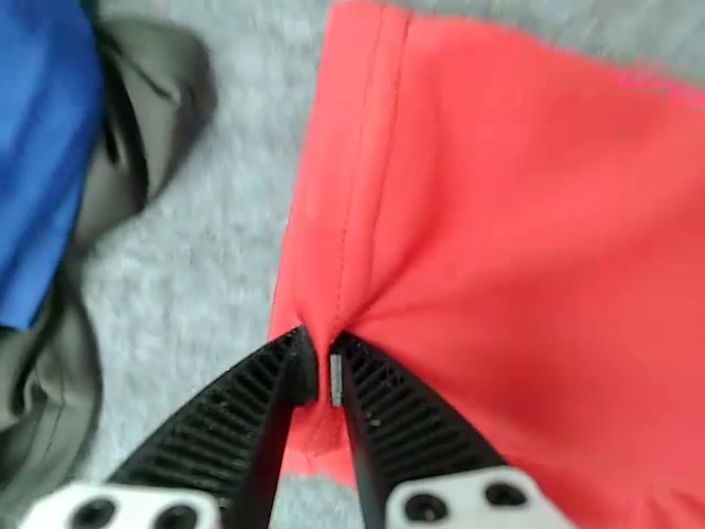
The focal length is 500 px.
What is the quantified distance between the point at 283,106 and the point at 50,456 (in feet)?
0.508

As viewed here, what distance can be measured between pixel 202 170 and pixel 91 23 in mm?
53

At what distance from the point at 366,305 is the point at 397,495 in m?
0.066

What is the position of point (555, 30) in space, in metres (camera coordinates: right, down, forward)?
(0.066, -0.069, 0.153)

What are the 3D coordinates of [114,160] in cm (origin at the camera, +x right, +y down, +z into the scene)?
(-6.9, -3.0, 15.5)

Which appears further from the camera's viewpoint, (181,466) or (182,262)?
(182,262)

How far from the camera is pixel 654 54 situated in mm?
154

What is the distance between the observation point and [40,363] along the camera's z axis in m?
0.171

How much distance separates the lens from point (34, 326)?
0.166m

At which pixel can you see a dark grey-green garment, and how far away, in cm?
[166,89], 15.1 cm

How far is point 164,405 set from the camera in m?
0.188

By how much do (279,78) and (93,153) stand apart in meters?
0.062

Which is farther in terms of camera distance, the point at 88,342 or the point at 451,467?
the point at 88,342

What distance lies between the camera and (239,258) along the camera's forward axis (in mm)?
172

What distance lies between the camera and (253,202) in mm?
167

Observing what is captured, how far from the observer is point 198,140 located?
0.161m

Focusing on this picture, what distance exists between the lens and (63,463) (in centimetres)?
18.9

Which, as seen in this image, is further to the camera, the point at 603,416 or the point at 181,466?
the point at 603,416
